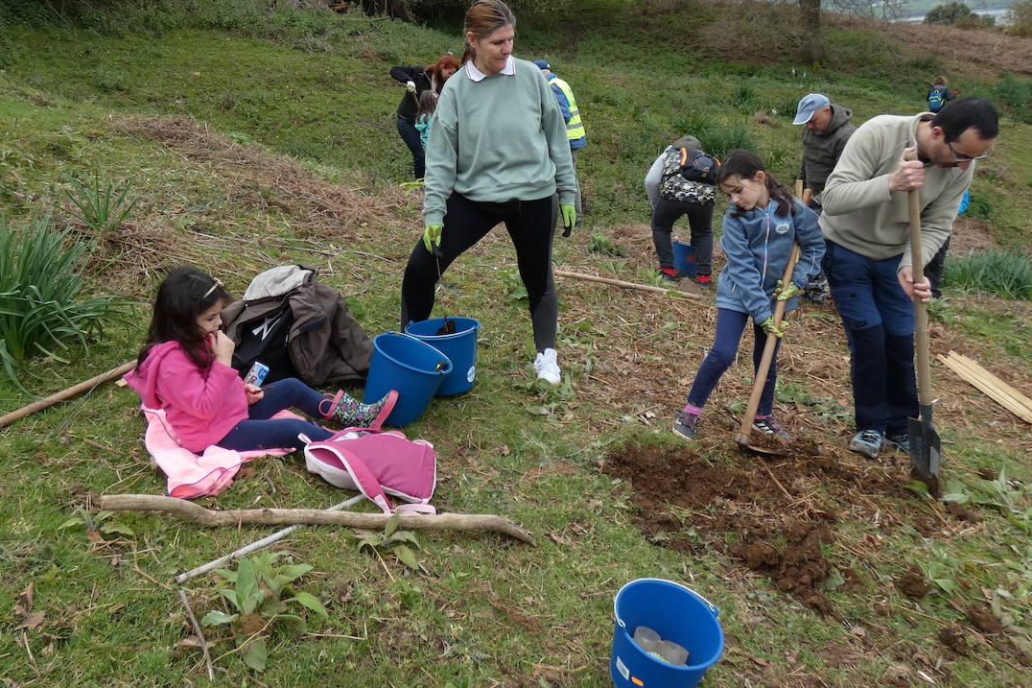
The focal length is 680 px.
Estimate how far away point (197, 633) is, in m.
1.98
